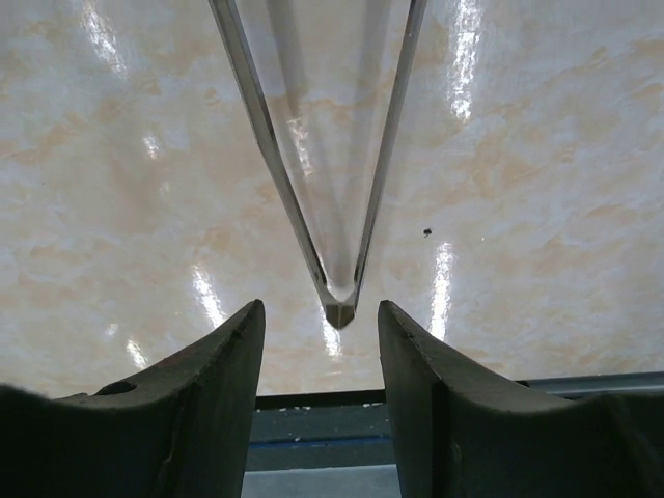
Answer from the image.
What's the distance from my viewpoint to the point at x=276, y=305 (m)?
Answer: It's roughly 0.292 meters from the lens.
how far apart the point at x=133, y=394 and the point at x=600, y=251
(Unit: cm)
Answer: About 28.7 centimeters, straight-line.
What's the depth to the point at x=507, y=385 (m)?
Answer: Close to 0.076 meters.
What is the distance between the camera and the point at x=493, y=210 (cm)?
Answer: Maybe 24.2 centimeters.
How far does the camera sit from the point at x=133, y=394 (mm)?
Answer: It's about 66 millimeters away.
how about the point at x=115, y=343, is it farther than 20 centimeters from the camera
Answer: Yes.
